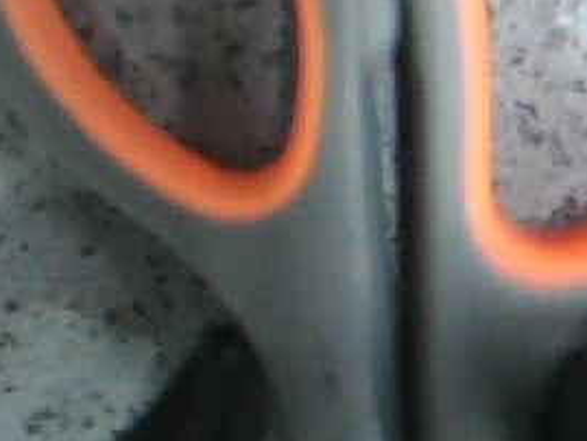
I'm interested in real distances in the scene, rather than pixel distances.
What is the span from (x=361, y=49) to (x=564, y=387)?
3.9 cm

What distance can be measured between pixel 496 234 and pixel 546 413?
2.0cm

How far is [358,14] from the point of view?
4.08 inches

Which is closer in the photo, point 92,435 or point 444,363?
point 444,363

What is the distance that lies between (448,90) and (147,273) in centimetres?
4.4

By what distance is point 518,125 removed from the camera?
11.9 centimetres

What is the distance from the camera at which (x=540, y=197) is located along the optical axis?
121 mm

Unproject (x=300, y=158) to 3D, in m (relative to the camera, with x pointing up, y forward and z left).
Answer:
(0.006, 0.108, -0.001)

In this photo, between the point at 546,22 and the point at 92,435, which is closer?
the point at 546,22

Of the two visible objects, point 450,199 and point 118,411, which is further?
point 118,411

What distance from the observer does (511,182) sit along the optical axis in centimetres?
12.1

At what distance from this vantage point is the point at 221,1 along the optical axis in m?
0.118

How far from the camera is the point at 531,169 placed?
120 millimetres

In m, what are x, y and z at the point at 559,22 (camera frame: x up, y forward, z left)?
(0.022, 0.115, -0.029)

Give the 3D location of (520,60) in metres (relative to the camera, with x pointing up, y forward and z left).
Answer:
(0.018, 0.117, -0.025)

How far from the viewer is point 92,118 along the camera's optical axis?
11.3 centimetres

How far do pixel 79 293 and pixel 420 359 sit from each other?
0.042 meters

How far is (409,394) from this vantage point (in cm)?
11.5

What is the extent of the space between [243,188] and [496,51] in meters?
0.032

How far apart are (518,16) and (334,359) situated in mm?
42

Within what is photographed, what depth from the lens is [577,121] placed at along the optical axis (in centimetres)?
11.8
